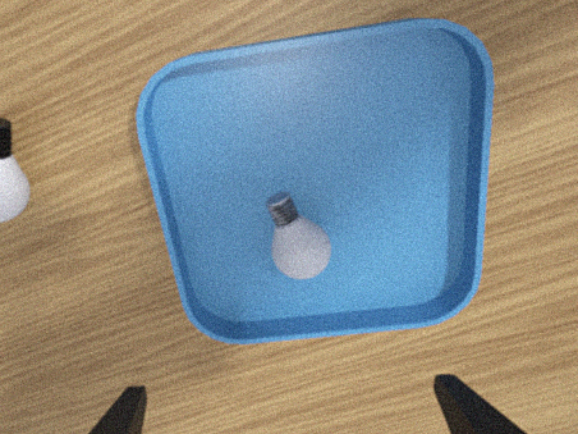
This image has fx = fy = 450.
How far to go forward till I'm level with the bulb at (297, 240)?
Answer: 9.8 centimetres from the fingertips.
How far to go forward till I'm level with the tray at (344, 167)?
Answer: 12.4 centimetres from the fingertips.
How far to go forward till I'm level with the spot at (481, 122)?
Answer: 10.7 centimetres from the fingertips.
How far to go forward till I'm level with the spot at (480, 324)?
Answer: 12.1 centimetres from the fingertips.
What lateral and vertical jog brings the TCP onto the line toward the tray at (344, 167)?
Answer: 4.0 centimetres to the right and 2.4 centimetres up, roughly.
